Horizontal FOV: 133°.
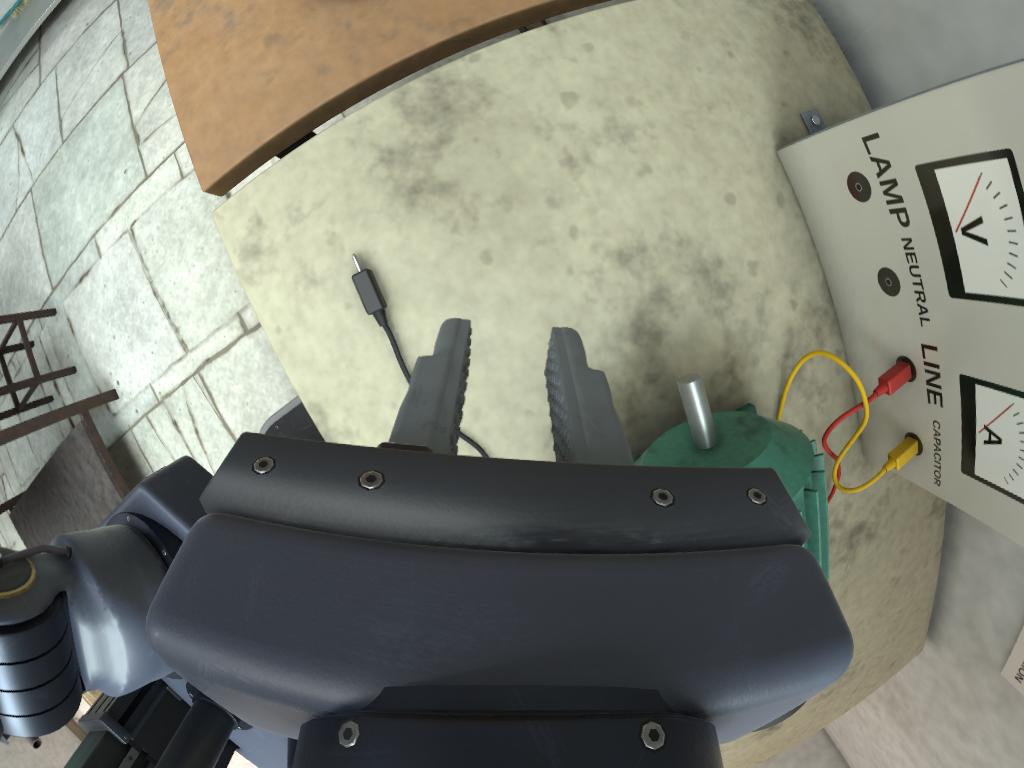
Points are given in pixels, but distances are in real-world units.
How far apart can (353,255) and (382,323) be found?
0.168ft

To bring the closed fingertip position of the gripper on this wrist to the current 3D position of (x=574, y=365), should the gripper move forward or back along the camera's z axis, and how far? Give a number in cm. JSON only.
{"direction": "back", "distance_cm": 2.9}

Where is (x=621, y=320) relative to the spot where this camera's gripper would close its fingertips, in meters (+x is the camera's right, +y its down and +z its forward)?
(0.078, -0.030, 0.136)

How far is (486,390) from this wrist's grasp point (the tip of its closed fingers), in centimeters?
14.5

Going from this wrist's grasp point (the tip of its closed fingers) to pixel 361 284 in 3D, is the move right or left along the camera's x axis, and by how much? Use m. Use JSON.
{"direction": "left", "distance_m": 0.099}

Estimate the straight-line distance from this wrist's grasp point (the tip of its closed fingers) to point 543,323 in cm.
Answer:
13.9

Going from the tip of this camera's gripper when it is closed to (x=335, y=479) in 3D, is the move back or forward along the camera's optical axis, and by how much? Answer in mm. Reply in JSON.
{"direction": "back", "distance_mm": 94}

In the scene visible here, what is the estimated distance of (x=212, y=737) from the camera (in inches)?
10.44

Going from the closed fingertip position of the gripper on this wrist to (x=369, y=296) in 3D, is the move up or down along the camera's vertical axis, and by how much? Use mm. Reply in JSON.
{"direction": "up", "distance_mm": 44}

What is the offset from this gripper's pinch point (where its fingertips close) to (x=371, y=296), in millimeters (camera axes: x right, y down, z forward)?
(-92, -44, 114)

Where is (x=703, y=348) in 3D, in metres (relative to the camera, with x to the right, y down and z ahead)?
(0.143, -0.026, 0.306)

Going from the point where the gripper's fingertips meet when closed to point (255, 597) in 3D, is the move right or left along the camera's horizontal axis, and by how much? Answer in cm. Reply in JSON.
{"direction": "left", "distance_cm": 3.3}

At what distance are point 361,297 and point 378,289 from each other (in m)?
0.013

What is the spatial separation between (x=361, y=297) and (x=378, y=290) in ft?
0.041

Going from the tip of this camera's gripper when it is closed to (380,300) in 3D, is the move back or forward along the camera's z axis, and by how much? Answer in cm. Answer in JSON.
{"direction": "forward", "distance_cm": 11.5}

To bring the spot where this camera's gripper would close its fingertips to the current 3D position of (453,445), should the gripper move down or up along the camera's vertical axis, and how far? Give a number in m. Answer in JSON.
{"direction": "down", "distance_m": 0.030}

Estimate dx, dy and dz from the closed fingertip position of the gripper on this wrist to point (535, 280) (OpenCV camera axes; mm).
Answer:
(17, -56, 128)

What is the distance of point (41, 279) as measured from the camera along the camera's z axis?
38.79 inches

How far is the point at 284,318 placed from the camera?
290 millimetres

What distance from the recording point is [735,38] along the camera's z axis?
25.2 cm
